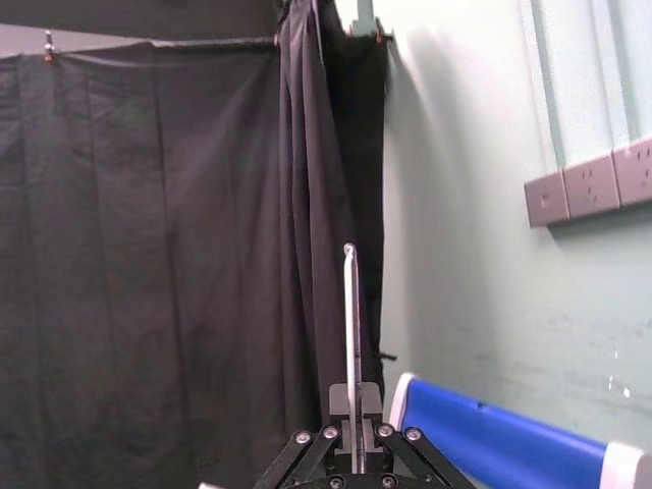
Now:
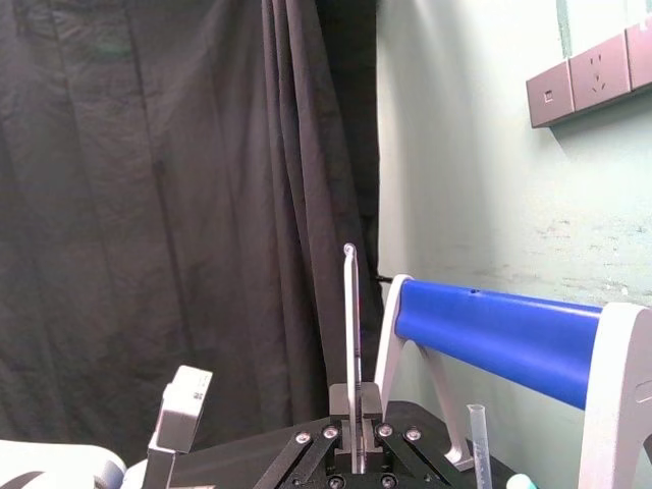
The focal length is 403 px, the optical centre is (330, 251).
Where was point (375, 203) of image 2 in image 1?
[378, 280]
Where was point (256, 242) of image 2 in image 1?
[260, 315]
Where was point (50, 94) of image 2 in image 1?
[77, 166]
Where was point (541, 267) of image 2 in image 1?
[542, 359]
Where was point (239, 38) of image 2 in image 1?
[257, 122]
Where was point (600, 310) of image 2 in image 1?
[604, 447]
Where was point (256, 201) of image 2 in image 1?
[263, 274]
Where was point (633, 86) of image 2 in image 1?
[622, 202]
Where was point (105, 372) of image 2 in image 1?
[96, 444]
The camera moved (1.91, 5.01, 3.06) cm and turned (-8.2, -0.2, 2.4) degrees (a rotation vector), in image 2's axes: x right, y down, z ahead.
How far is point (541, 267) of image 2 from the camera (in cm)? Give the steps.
In image 1: (542, 359)
Lens distortion: small
With the camera's turn undone = (542, 359) rotated by (8.2, 0.2, -2.4) degrees = (541, 291)
Shift in y = 291 - 267 = 24 px
Pixels from centre = 291 - 251 = 40 px
Depth = (focal length * move down - pixels from centre * move ahead) / shift = (403 * 5.01 - 40 * 3.06) / 24 = (2019.03 - 122.4) / 24 = 1896.63 / 24 = 79.0 cm
